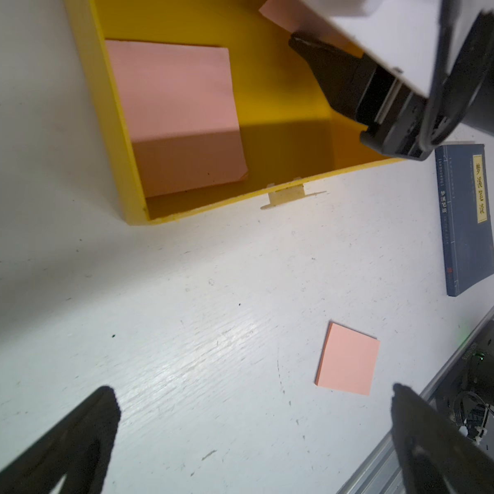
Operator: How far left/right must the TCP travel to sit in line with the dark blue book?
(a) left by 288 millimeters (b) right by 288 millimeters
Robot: (b) right by 288 millimeters
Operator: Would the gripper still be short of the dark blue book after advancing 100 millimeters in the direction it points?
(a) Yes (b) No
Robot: (a) Yes
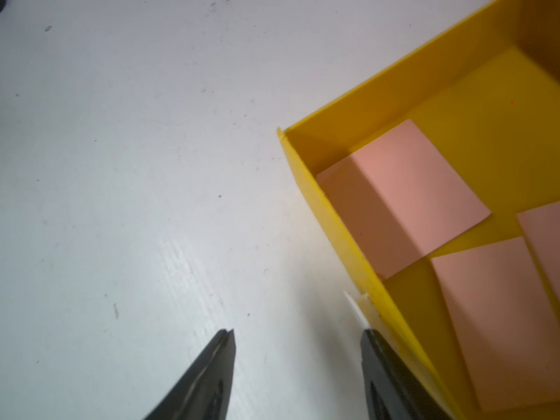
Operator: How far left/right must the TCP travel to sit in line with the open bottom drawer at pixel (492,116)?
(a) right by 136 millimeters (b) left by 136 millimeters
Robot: (a) right by 136 millimeters
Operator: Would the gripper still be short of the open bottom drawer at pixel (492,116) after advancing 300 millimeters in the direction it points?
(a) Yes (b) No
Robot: (b) No
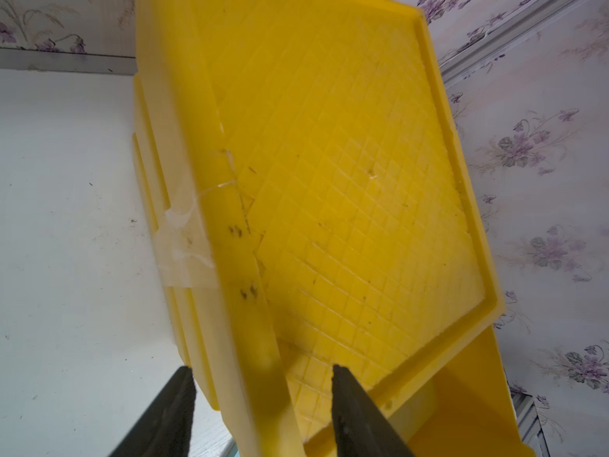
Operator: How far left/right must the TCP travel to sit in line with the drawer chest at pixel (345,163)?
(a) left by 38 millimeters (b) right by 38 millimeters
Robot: (b) right by 38 millimeters
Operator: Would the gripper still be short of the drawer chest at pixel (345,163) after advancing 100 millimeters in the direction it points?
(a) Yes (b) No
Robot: (b) No
